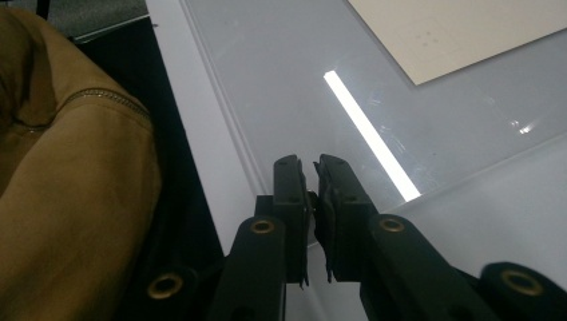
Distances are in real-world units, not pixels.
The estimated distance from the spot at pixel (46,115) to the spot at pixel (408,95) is 9.3 inches.
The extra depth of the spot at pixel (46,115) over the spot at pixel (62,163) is 1.5 inches.
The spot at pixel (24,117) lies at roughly 7.8 inches from the camera.
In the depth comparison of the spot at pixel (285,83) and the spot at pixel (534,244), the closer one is the spot at pixel (534,244).
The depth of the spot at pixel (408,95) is 5.4 inches.
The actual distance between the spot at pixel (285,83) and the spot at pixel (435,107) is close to 2.8 inches.
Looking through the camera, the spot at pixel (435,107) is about 5.1 inches away.
